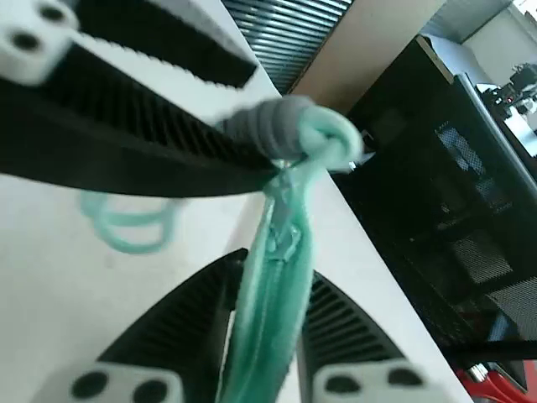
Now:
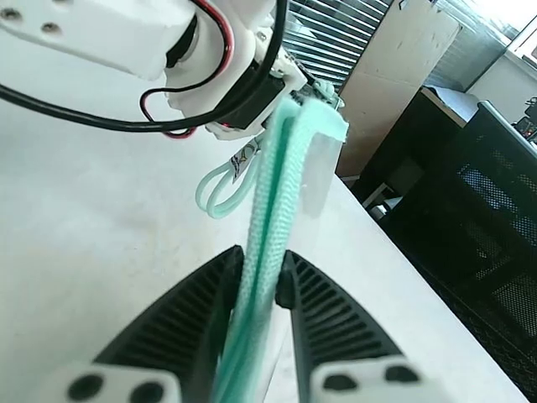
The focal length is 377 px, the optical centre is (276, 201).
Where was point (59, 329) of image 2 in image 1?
out of view
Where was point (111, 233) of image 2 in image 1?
[20, 188]
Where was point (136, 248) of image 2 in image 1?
[49, 205]
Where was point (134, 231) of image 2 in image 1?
[47, 185]
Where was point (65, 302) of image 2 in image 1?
out of view
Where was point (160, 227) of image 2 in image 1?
hidden
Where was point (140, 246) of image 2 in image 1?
[54, 202]
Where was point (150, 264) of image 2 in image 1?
[65, 221]
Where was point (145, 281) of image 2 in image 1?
[59, 240]
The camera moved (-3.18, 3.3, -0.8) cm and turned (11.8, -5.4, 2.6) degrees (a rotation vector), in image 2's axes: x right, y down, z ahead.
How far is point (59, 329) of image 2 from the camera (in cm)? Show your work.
Match in image 1: out of view, so can't triangulate
Depth: about 24.4 cm
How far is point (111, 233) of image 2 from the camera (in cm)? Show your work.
Match in image 1: (20, 188)
Lens distortion: small
Corrected for the turn = (20, 188) rotated by (-11.8, 5.4, -2.6) degrees = (67, 275)
Parallax in x = 67 - 111 = -44 px
Pixels from centre = 67 - 276 = -209 px
Depth = (focal length * move right - pixels from centre * move ahead) / parallax = (377 * (-3.18) - (-209) * (-0.8)) / (-44) = (-1198.86 - 167.2) / (-44) = -1366.06 / (-44) = 31.0 cm
